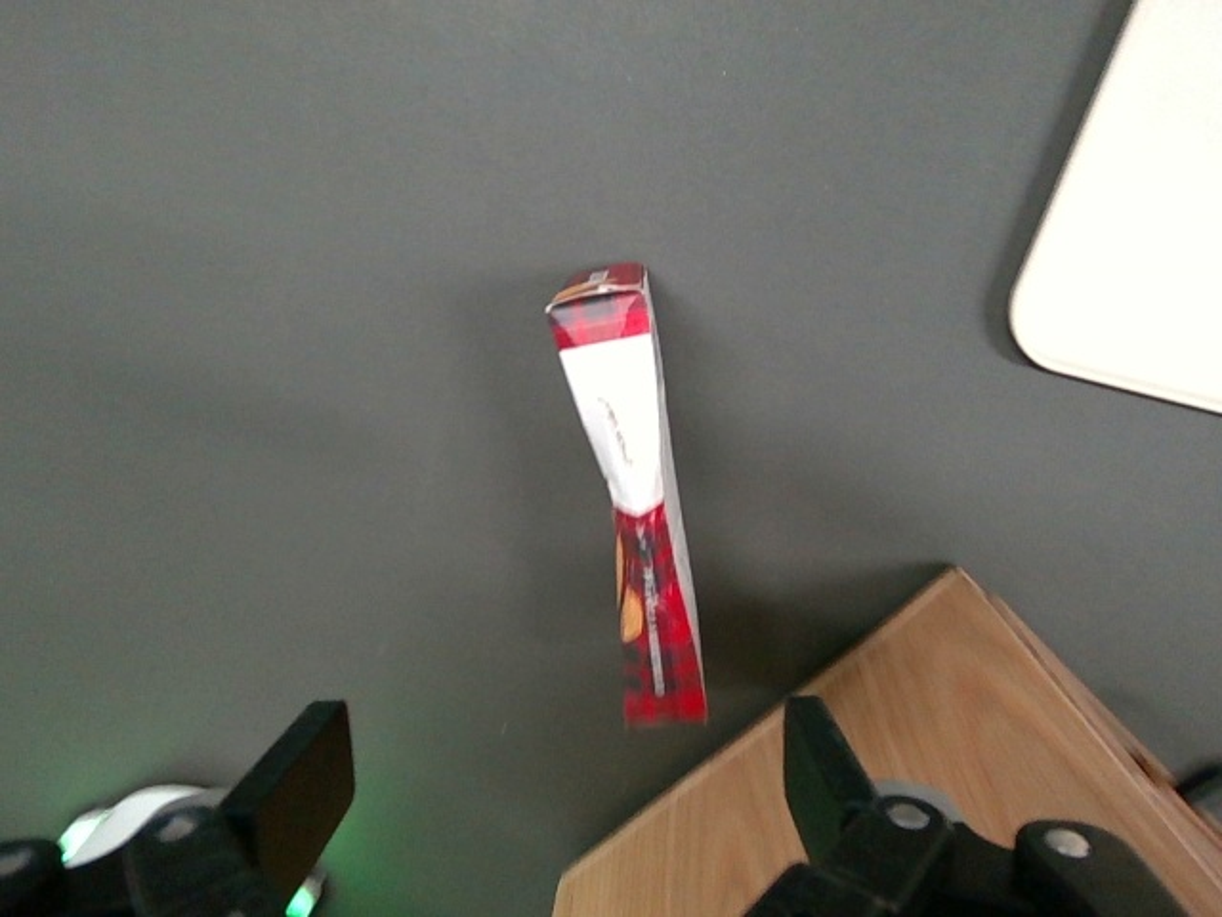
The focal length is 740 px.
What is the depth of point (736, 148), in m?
0.364
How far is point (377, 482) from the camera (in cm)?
43.5
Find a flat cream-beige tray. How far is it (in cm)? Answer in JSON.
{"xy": [1146, 251], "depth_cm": 36.3}
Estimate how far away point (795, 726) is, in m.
0.136
